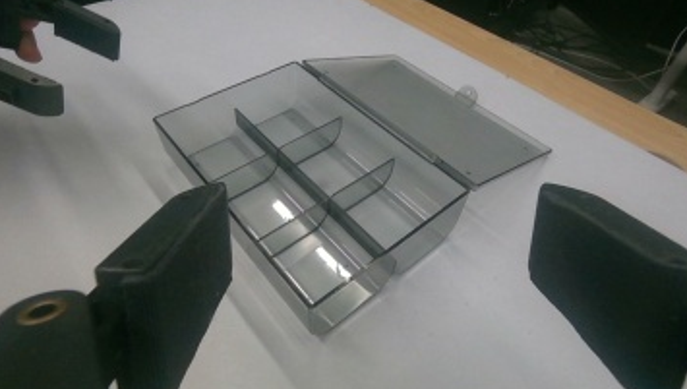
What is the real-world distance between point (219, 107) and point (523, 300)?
0.813ft

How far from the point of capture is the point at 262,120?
35.3cm

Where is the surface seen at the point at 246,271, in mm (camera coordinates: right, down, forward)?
(-60, 48, 262)

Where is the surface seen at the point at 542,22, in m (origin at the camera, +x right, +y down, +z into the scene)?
(0.910, -0.788, 1.901)

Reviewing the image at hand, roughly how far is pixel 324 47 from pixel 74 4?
0.239 meters

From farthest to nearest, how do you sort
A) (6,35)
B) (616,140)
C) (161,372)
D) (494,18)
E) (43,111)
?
1. (494,18)
2. (616,140)
3. (6,35)
4. (43,111)
5. (161,372)

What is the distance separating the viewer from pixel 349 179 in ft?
1.035

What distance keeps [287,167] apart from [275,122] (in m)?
0.069

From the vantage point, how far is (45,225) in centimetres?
27.5

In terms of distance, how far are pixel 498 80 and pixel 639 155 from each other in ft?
0.453

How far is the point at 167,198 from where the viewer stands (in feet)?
0.972

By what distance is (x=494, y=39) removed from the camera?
1.665 ft

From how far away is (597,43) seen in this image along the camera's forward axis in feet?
5.902

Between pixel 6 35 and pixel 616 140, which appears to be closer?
pixel 6 35

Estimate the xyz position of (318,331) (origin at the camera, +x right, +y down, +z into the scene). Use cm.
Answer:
(-1.4, 7.4, 22.9)

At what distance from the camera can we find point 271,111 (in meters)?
0.355

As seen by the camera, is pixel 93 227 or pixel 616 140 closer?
pixel 93 227

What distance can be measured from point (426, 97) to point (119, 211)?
10.66 inches

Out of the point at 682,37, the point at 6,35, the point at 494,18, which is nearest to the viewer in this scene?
the point at 6,35

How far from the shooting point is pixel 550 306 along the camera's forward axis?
0.258 meters

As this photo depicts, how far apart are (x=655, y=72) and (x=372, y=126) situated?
5.801ft

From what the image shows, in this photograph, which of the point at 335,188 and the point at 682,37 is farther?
the point at 682,37

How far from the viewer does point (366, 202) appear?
0.299m
